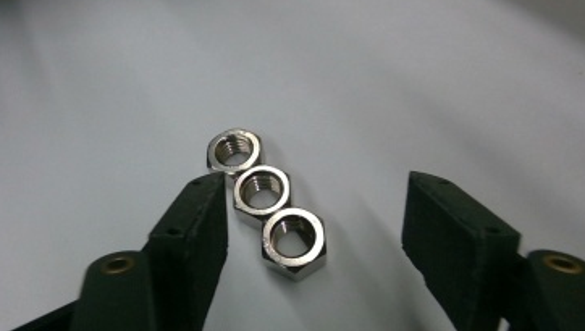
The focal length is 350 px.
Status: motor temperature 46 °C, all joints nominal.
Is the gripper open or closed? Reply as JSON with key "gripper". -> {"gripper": "open"}
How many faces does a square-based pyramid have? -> Five faces
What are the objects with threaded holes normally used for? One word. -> Fastening
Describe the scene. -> Three shiny metal hex nuts sit in a diagonal row on a plain, pale grey surface. Two dark gripper fingers reach in from the lower left and lower right. Nothing else is on the surface.
Depth to the nuts at (267,197), please. (in centimeters) Format: JSON -> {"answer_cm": 13.5}
What's the 3D distance the spot at pixel (143,231) to the spot at pixel (50,239) (centimeters)? Format: JSON -> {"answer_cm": 3.7}
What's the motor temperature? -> 46 °C
